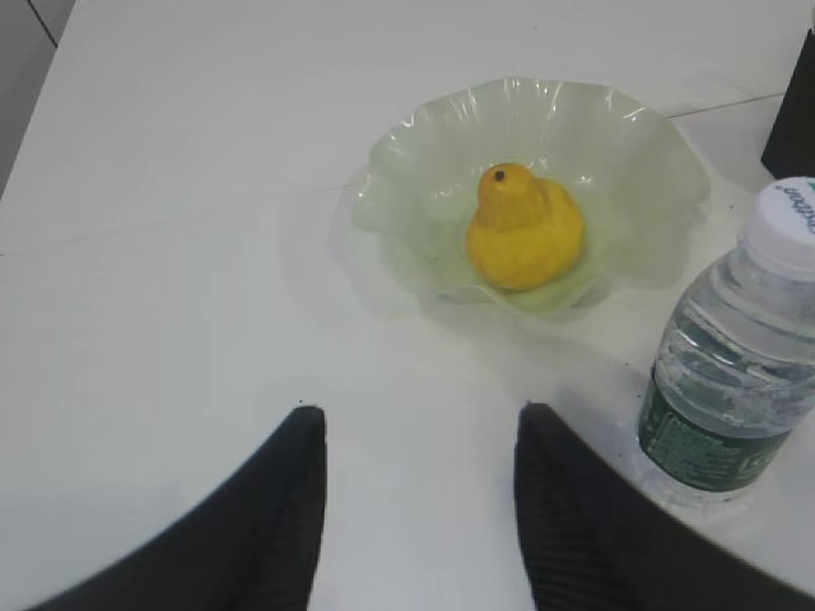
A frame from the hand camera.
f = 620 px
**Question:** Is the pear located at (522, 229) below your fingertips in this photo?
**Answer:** Nope.

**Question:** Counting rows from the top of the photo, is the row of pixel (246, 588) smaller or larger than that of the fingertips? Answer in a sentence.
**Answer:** The row number is larger for pixel (246, 588).

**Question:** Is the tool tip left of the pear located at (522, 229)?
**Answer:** yep

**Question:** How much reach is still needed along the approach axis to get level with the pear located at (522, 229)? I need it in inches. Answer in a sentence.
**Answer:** The pear located at (522, 229) lies ahead of the gripper tips, along the gripper axis, by 10.1 inches.

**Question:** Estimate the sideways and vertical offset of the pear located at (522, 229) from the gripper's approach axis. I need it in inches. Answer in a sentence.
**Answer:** In the end effector's frame, pointing the fingers straight at the pear located at (522, 229) calls for a shift of 2.5 inches to the right and 1.2 inches down.

